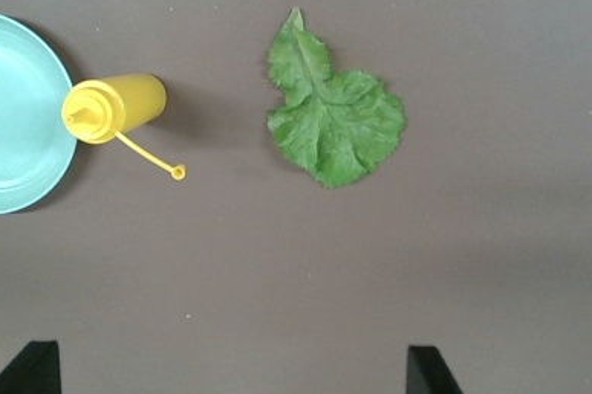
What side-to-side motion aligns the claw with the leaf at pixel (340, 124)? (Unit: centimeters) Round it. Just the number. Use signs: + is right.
7
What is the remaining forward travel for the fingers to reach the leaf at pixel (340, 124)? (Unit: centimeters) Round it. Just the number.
41
